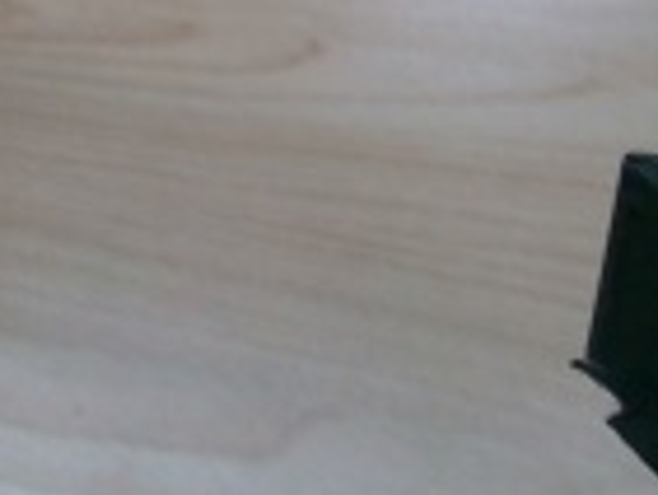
- What's the depth of the spot at column 72, row 399 in this frame? I need it in centimetres.
- Around 20.7 cm
- How far into the scene is the spot at column 483, row 273, counting from the camera? I need it in centimetres.
- Around 23.0 cm
- Please give distance of the spot at column 483, row 273 from the spot at column 413, row 114. I need it in centimetres.
- Around 4.3 cm
- Let me know the depth of the spot at column 413, row 114. I need it in centimetres.
- Around 25.0 cm
- please estimate depth for the spot at column 63, row 133
I need it in centimetres.
- Around 24.0 cm
- How far does the camera sit from the spot at column 361, row 133? I need it in centimetres.
- Around 24.6 cm
- Along the viewing direction, how far away is the spot at column 305, row 198? I need it in centimetres.
- Around 23.6 cm
- Give the depth of the spot at column 268, row 179 relative to the camera. I need it in centimetres.
- Around 23.8 cm
